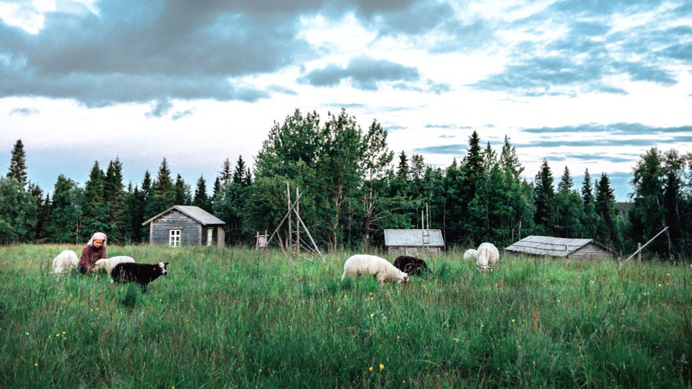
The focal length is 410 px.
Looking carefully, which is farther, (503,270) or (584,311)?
(503,270)

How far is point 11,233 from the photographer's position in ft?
172

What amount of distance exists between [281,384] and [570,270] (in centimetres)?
1056

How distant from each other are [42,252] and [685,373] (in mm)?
24258

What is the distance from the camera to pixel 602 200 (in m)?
70.9

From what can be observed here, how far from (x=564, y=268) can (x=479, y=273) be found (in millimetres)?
3532

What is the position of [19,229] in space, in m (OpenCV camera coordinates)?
(-42.83, 4.62, 53.34)

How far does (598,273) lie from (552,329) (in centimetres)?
706

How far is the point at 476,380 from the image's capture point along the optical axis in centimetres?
390

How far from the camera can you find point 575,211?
62.5m

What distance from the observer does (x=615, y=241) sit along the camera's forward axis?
64938 mm

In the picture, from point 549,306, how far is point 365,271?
454 cm

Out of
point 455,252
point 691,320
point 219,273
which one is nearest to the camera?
point 691,320

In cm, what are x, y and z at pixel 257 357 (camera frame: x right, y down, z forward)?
(-92, 169, 424)

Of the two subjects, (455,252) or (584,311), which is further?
(455,252)

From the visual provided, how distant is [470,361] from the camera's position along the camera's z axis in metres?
4.32

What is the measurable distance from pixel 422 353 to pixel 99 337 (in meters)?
3.77

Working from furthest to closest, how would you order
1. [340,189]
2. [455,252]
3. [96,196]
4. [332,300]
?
[96,196]
[340,189]
[455,252]
[332,300]

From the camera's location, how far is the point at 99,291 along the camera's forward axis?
729 cm

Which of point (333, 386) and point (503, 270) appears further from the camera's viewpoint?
point (503, 270)

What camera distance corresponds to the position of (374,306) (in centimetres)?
618

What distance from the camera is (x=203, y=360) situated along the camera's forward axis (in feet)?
13.6

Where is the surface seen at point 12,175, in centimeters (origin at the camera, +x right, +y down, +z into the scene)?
(-5102, -297, 6216)
